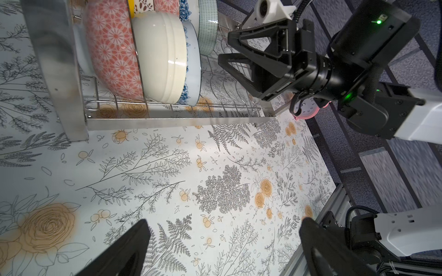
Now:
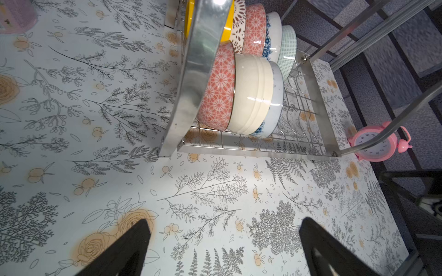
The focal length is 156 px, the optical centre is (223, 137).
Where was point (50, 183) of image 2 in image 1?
out of view
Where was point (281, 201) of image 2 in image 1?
[227, 165]
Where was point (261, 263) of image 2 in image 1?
[211, 223]
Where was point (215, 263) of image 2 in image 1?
[160, 236]
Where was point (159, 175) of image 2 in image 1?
[74, 163]
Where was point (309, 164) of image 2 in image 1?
[252, 128]
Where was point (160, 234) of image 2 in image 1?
[86, 224]
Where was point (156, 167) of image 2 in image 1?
[69, 154]
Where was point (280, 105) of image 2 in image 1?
[198, 65]
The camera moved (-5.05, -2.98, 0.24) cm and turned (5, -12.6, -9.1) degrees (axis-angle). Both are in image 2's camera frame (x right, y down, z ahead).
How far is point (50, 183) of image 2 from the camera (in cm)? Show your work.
In image 1: out of view, so can't triangulate
Estimated depth ≈ 17.3 cm
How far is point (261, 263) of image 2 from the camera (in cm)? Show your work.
In image 1: (211, 223)
Lens distortion: small, but non-square pixels can throw off triangulation
Estimated depth ≈ 25.6 cm
